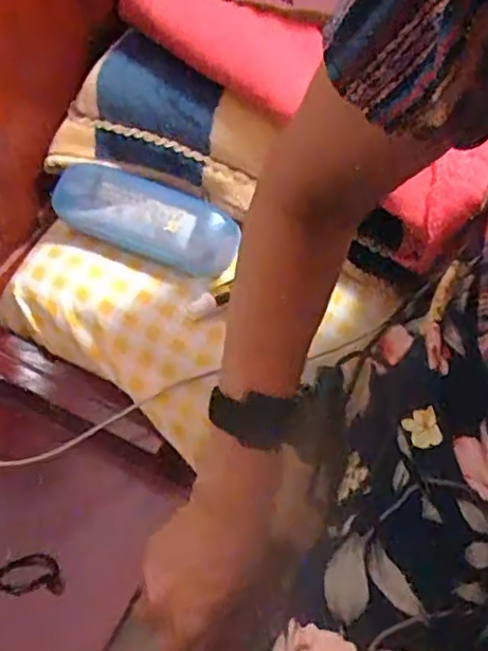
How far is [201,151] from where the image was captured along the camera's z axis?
21.44 inches

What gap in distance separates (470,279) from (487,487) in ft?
0.45

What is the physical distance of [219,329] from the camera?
532mm

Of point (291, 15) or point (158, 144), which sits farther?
point (158, 144)

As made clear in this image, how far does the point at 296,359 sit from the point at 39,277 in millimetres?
244

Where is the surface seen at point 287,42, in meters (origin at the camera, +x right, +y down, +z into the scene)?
(0.034, -0.226, 0.505)

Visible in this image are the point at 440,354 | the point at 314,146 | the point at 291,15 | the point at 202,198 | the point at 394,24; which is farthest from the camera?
the point at 202,198

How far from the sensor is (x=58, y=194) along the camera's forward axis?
56.6 cm

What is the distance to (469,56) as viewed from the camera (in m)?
0.23

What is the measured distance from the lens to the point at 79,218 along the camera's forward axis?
554 mm

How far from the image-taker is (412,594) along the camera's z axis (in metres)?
0.40

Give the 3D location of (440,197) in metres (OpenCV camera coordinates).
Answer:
(0.150, -0.098, 0.486)

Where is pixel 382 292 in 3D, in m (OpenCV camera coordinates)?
(0.119, -0.029, 0.557)

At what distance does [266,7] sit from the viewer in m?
0.52

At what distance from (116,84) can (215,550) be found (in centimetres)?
38.0

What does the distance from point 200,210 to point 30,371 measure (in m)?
0.21

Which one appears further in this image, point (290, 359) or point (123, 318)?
point (123, 318)

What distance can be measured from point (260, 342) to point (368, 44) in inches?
9.08

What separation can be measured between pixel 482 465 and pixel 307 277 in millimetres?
158

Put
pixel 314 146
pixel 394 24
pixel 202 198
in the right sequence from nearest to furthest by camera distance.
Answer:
pixel 394 24
pixel 314 146
pixel 202 198

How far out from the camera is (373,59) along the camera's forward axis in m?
0.26

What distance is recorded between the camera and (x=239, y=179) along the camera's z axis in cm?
54.0

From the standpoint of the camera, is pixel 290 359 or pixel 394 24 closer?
pixel 394 24
